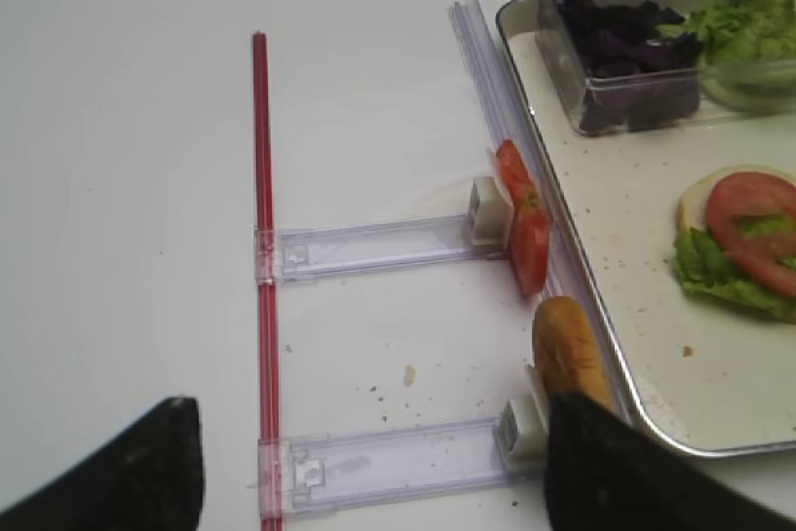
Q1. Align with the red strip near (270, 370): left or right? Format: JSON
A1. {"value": "left"}

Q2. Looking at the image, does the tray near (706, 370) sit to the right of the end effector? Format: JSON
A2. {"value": true}

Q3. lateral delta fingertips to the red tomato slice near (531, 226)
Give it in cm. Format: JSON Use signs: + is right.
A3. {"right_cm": 8.7}

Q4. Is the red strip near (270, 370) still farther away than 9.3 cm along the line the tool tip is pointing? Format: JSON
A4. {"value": true}

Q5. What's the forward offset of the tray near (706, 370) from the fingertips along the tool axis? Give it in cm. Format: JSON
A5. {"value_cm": 20.7}

